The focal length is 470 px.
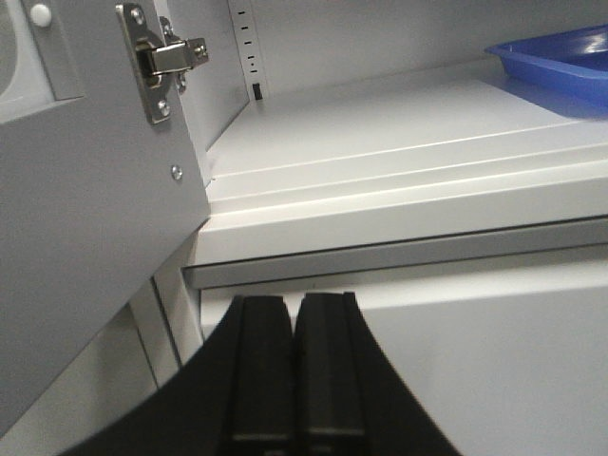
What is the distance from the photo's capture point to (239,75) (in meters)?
0.664

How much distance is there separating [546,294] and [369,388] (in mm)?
256

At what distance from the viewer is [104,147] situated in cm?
21.5

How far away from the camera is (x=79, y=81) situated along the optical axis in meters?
0.205

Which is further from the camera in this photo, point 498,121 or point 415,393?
point 498,121

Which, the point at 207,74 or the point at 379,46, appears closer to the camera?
the point at 207,74

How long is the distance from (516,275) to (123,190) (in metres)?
0.239

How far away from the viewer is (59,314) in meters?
0.181

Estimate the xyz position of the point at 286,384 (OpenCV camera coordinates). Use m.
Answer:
(-0.001, 0.032, 0.084)

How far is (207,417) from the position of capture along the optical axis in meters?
0.070

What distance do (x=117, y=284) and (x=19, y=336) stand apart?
55 mm

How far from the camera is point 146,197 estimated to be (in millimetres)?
245

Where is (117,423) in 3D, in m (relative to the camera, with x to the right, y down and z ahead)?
(-0.026, 0.031, 0.069)

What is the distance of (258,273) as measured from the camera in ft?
1.016

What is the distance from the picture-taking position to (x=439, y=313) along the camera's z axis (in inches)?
11.92

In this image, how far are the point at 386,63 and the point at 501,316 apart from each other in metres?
0.476

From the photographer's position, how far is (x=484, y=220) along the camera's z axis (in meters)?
0.280

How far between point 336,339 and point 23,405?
5.09 inches

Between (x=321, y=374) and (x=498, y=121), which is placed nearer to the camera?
(x=321, y=374)

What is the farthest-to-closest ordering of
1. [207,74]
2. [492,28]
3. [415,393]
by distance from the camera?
[492,28]
[207,74]
[415,393]

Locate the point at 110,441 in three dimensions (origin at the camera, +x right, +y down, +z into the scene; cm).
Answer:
(-2.5, 3.2, 6.5)

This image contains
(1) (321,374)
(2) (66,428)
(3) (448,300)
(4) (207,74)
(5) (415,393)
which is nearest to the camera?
(1) (321,374)

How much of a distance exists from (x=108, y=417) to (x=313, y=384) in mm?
343
